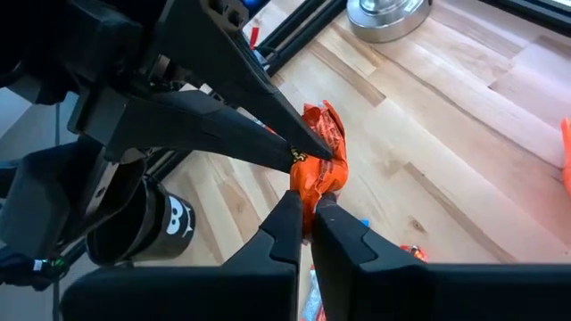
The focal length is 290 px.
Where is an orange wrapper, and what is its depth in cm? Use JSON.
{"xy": [318, 175], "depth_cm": 11.0}
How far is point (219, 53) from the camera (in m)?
0.101
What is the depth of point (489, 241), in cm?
30.3
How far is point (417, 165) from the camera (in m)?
0.368
